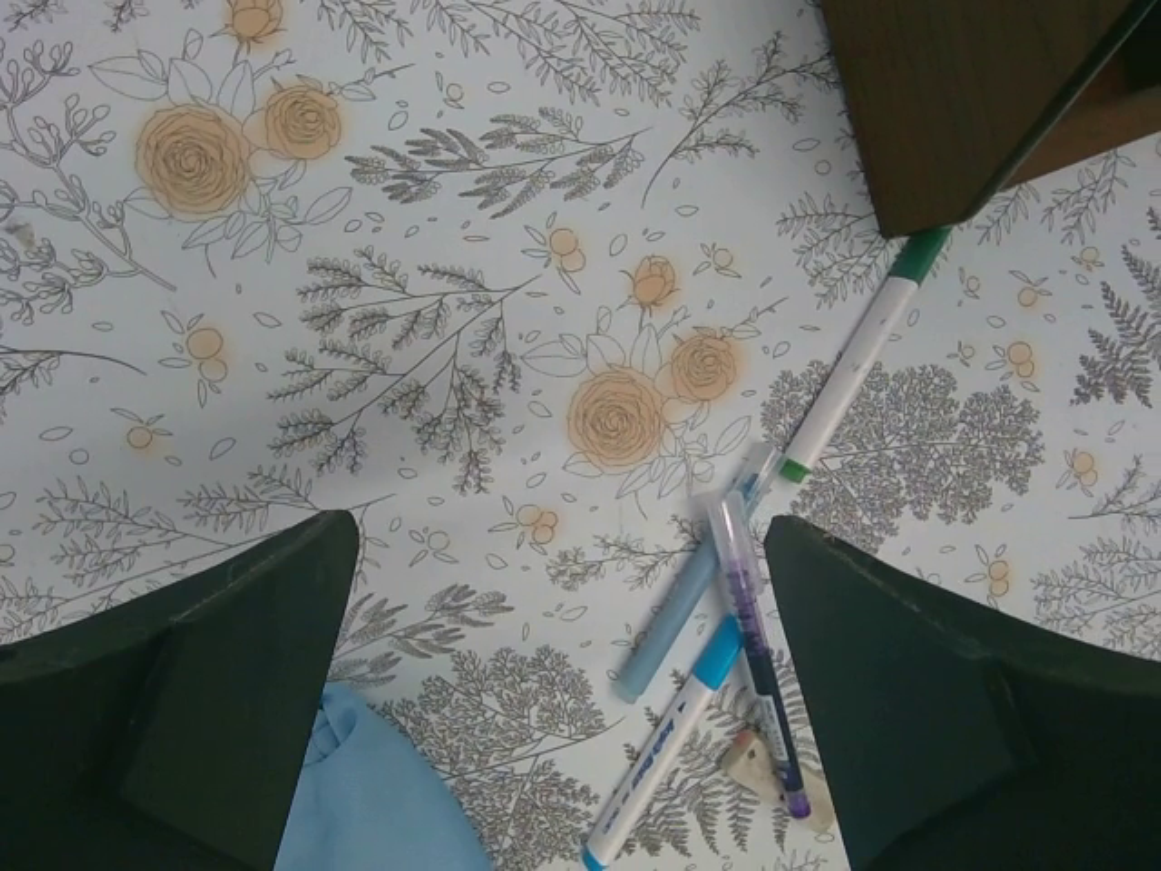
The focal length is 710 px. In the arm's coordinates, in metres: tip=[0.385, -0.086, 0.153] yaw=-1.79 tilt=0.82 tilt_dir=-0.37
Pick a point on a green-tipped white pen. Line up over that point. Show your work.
Green-tipped white pen: pixel (855, 374)
Where the gripper would land: (511, 465)
Offset right in the image ≈ 0.137 m
Offset up in the image ≈ 0.037 m
Image right, in the arm's axes = (cos(yaw), sin(yaw)) = (cos(-1.79), sin(-1.79)) = (-0.217, -0.976)
Image up, in the arm's axes = (-sin(yaw), cos(yaw)) = (0.976, -0.217)
Move = offset right * image right + offset up * image up = 0.137 * (-0.217, -0.976) + 0.037 * (0.976, -0.217) = (0.006, -0.142) m
New position = tip + move = (0.385, -0.086) + (0.006, -0.142) = (0.391, -0.228) m
Length of the move = sqrt(0.006^2 + (-0.142)^2) = 0.142 m
Already lined up (within 0.02 m)? 0.142 >= 0.02, so no
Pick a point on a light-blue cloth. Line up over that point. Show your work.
Light-blue cloth: pixel (374, 797)
Where the gripper would land: (511, 465)
Offset right in the image ≈ -0.052 m
Offset up in the image ≈ -0.119 m
Image right, in the arm's axes = (cos(yaw), sin(yaw)) = (cos(-1.79), sin(-1.79)) = (-0.217, -0.976)
Image up, in the arm's axes = (-sin(yaw), cos(yaw)) = (0.976, -0.217)
Move = offset right * image right + offset up * image up = -0.052 * (-0.217, -0.976) + (-0.119) * (0.976, -0.217) = (-0.105, 0.077) m
New position = tip + move = (0.385, -0.086) + (-0.105, 0.077) = (0.280, -0.009) m
Length of the move = sqrt((-0.105)^2 + 0.077^2) = 0.130 m
Already lined up (within 0.02 m)? 0.130 >= 0.02, so no
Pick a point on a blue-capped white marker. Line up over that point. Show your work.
Blue-capped white marker: pixel (661, 753)
Where the gripper would land: (511, 465)
Offset right in the image ≈ 0.060 m
Offset up in the image ≈ -0.120 m
Image right, in the arm's axes = (cos(yaw), sin(yaw)) = (cos(-1.79), sin(-1.79)) = (-0.217, -0.976)
Image up, in the arm's axes = (-sin(yaw), cos(yaw)) = (0.976, -0.217)
Move = offset right * image right + offset up * image up = 0.060 * (-0.217, -0.976) + (-0.120) * (0.976, -0.217) = (-0.130, -0.033) m
New position = tip + move = (0.385, -0.086) + (-0.130, -0.033) = (0.255, -0.119) m
Length of the move = sqrt((-0.130)^2 + (-0.033)^2) = 0.134 m
Already lined up (within 0.02 m)? 0.134 >= 0.02, so no
